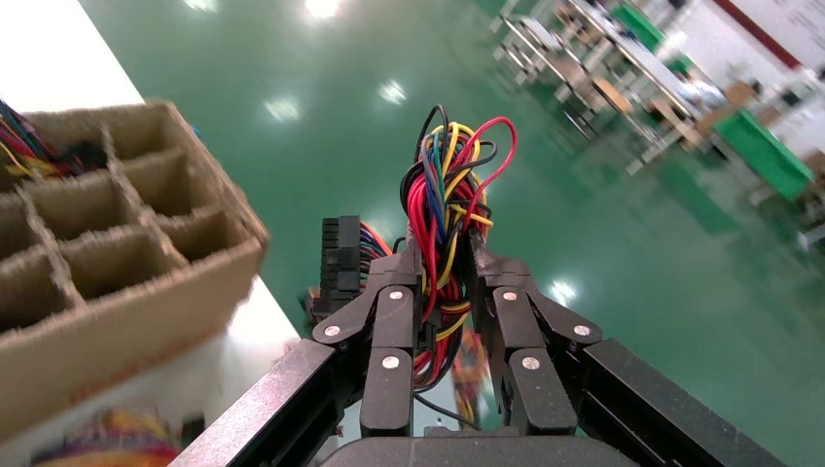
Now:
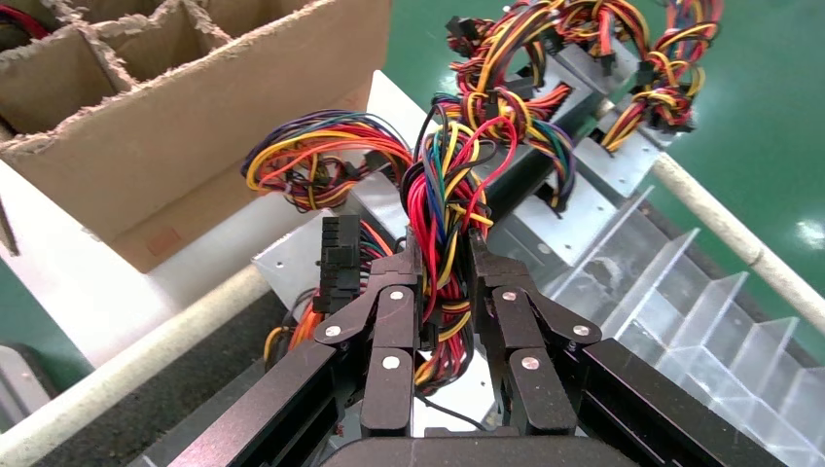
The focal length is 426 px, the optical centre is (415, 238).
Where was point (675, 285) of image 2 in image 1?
out of view
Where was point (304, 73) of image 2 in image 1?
[165, 317]
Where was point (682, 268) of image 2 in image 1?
out of view
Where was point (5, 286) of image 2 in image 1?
out of view
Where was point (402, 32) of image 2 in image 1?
[321, 198]
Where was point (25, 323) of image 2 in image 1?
out of view
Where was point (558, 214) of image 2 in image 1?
out of view
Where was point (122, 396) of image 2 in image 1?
out of view
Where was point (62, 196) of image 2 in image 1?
out of view
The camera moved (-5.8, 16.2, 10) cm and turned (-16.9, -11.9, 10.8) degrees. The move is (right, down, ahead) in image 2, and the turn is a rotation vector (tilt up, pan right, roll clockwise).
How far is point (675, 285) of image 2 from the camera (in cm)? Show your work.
In image 1: out of view, so can't triangulate
Depth ≈ 52.5 cm
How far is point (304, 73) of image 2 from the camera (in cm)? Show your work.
In image 1: (165, 317)
Lens distortion: small
Without the rotation = (165, 317) rotated by (16.9, 11.9, -10.8) degrees = (282, 222)
Parallax in y = 222 - 73 = 149 px
Pixels from centre = 222 - 238 = -16 px
Depth = (focal length × move down - pixels from centre × move ahead) / parallax = (426 × 16.2 - (-16) × 10) / 149 = (6901.2 - (-160)) / 149 = 7061.2 / 149 = 47.4 cm
